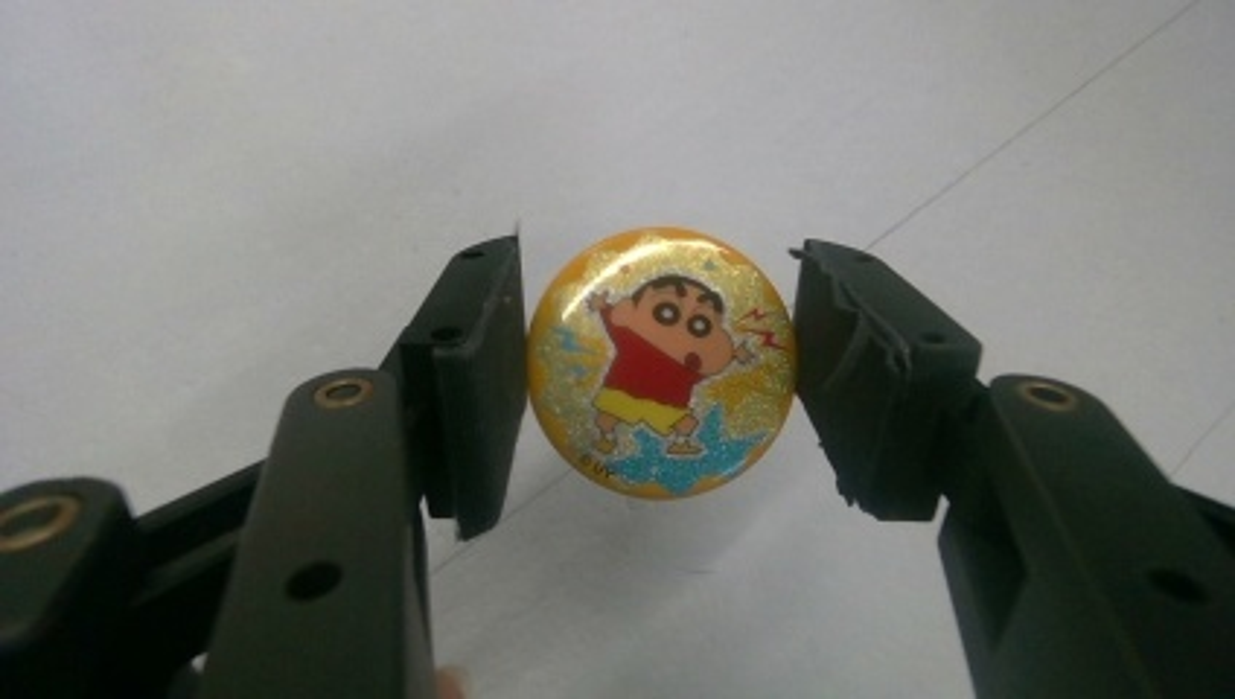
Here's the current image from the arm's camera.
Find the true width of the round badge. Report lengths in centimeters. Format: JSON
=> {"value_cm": 4.0}
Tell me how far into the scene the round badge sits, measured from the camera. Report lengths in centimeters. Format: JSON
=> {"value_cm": 9.3}
